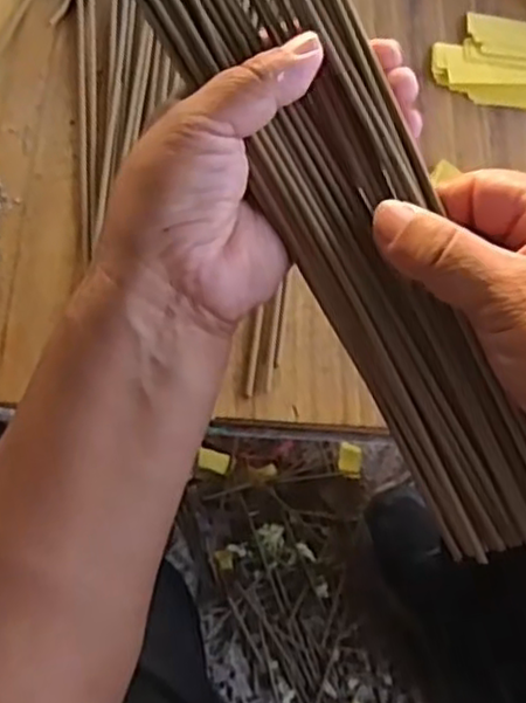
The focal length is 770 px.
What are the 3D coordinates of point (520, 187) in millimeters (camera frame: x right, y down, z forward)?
(85, -54, 255)

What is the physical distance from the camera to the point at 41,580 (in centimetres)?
25.5

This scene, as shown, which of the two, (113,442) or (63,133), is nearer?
(113,442)

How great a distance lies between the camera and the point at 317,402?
0.384 m

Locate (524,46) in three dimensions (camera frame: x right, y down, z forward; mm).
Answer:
(155, -181, 449)

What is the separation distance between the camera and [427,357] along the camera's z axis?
27.1 centimetres

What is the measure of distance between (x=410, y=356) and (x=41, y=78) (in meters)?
0.275

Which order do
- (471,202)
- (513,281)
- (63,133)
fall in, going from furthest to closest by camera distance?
(63,133)
(471,202)
(513,281)

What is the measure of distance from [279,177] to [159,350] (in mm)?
74

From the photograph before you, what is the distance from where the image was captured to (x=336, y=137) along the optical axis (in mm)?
271

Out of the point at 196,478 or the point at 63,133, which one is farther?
the point at 196,478

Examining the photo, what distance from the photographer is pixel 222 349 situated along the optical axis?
27.9cm

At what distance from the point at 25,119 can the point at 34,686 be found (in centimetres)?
28.4

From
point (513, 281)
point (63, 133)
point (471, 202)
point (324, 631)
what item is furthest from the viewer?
point (324, 631)

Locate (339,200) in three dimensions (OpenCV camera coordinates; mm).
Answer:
(27, -54, 272)

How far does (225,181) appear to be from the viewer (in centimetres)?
25.5

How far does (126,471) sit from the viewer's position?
26.4cm

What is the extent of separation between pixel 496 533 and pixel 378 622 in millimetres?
535

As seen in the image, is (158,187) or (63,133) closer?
(158,187)

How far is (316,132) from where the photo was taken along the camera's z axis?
0.892 feet

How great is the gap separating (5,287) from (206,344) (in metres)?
0.158

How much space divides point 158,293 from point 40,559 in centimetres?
9.4

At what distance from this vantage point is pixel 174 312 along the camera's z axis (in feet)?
0.853
